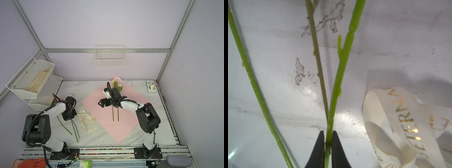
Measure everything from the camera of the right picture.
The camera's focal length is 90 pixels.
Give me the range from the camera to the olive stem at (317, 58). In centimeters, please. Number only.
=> 9.5
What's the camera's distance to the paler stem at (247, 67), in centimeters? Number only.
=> 9.8
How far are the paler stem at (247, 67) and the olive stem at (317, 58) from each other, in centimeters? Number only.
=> 8.5
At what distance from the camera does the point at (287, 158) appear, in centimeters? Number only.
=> 13.8
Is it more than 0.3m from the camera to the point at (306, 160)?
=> no
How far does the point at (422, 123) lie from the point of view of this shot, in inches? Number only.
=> 3.2
